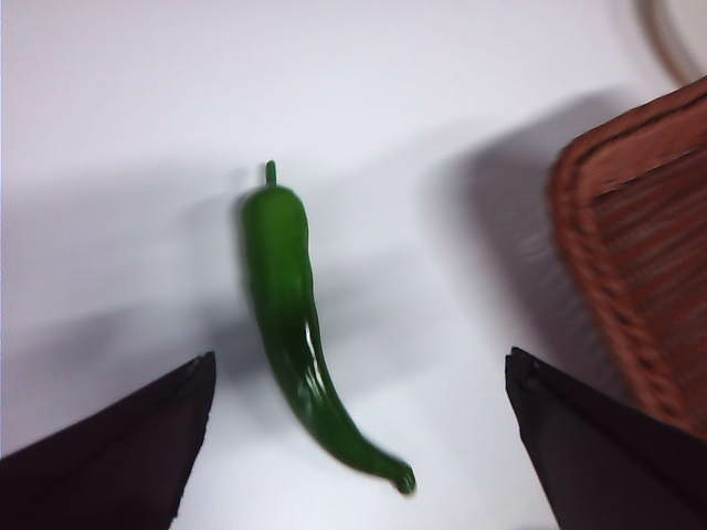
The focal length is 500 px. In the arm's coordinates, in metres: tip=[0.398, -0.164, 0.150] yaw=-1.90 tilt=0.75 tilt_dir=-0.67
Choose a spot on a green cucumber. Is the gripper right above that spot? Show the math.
Green cucumber: pixel (299, 332)
Where the gripper would land: (288, 403)
Error right in the image ≈ 0.000 m
Error up in the image ≈ 0.031 m
Image right, in the arm's axes = (cos(yaw), sin(yaw)) = (cos(-1.90), sin(-1.90)) = (-0.323, -0.946)
Image up, in the arm's axes = (-sin(yaw), cos(yaw)) = (0.946, -0.323)
Move = error right · image right + error up · image up = 0.000 · (-0.323, -0.946) + 0.031 · (0.946, -0.323) = (0.029, -0.010) m
Target = tip + move = (0.398, -0.164) + (0.029, -0.010) = (0.427, -0.174) m
Length of the move = √(0.029² + (-0.010)²) = 0.031 m
Lined up (within 0.02 m)? 0.031 ≥ 0.02, so no
